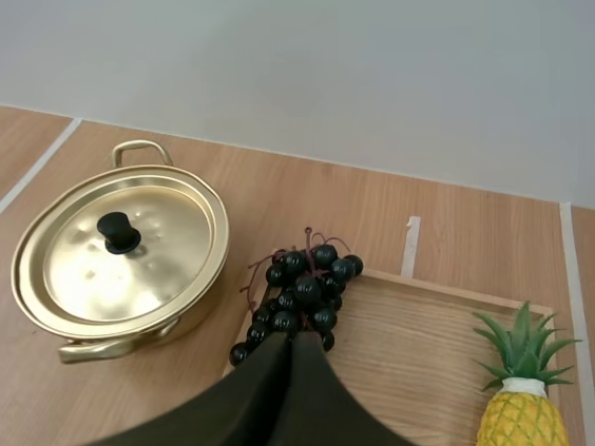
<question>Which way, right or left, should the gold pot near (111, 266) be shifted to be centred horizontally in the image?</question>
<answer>right</answer>
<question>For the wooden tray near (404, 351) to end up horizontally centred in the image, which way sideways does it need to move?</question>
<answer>left</answer>
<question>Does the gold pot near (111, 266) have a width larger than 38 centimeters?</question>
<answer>no</answer>
